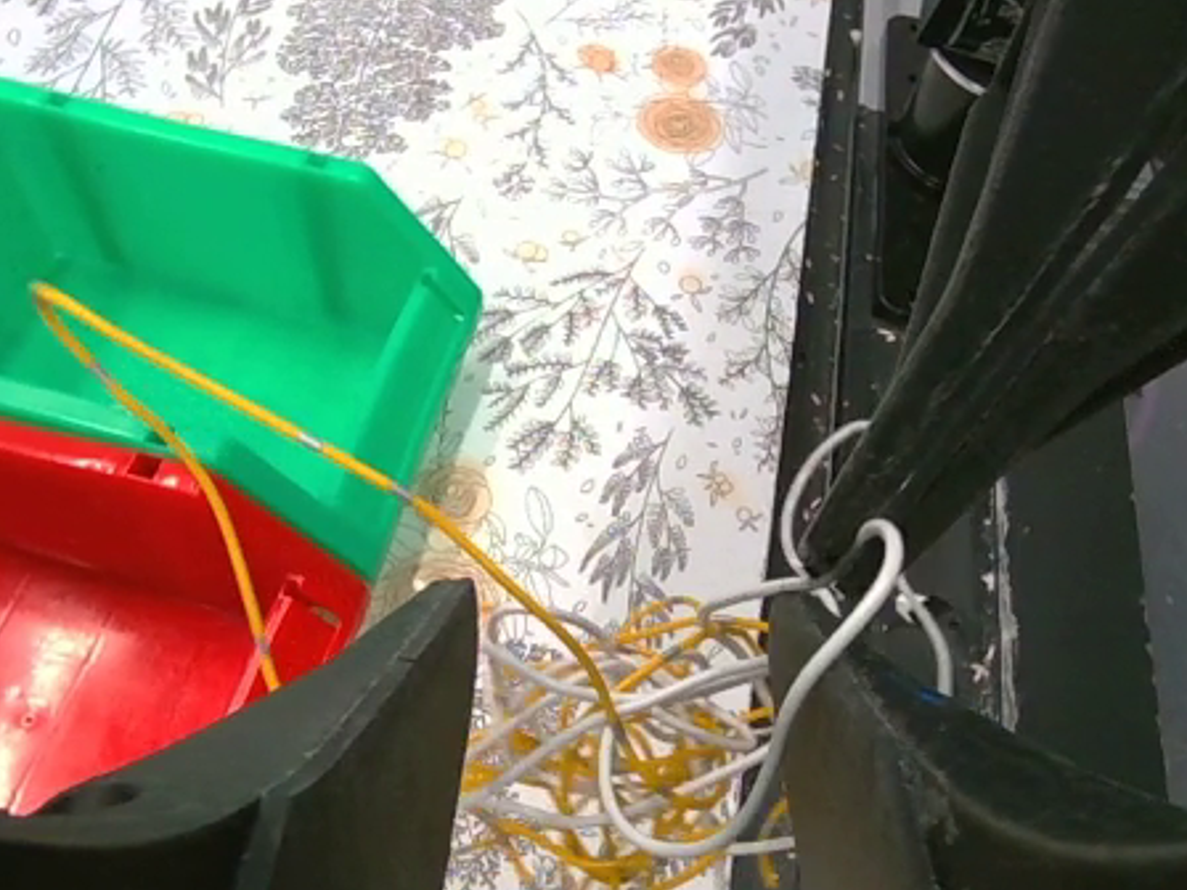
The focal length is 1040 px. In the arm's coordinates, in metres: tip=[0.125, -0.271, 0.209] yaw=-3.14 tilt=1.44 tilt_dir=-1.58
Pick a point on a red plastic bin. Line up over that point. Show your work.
Red plastic bin: at (25, 621)
Spot straight below the gripper: (556, 881)
Gap right in the picture ≈ -0.173 m
Gap up in the picture ≈ 0.072 m
Picture right, in the arm's axes = (cos(yaw), sin(yaw)) = (cos(-3.14), sin(-3.14)) = (-1.000, -0.002)
Picture up, in the arm's axes = (-sin(yaw), cos(yaw)) = (0.002, -1.000)
Move = gap right × picture right + gap up × picture up = -0.173 × (-1.000, -0.002) + 0.072 × (0.002, -1.000) = (0.173, -0.072) m
Goal = tip + move = (0.125, -0.271) + (0.173, -0.072) = (0.298, -0.343) m
Length of the move = √(0.173² + (-0.072)²) = 0.187 m
Lined up already (within 0.02 m)? 0.187 ≥ 0.02, so no
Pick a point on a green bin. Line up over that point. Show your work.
Green bin: at (271, 263)
Spot straight below the gripper: (556, 881)
Gap right in the picture ≈ -0.115 m
Gap up in the picture ≈ 0.202 m
Picture right, in the arm's axes = (cos(yaw), sin(yaw)) = (cos(-3.14), sin(-3.14)) = (-1.000, -0.002)
Picture up, in the arm's axes = (-sin(yaw), cos(yaw)) = (0.002, -1.000)
Move = gap right × picture right + gap up × picture up = -0.115 × (-1.000, -0.002) + 0.202 × (0.002, -1.000) = (0.115, -0.202) m
Goal = tip + move = (0.125, -0.271) + (0.115, -0.202) = (0.240, -0.473) m
Length of the move = √(0.115² + (-0.202)²) = 0.232 m
Lined up already (within 0.02 m)? 0.232 ≥ 0.02, so no
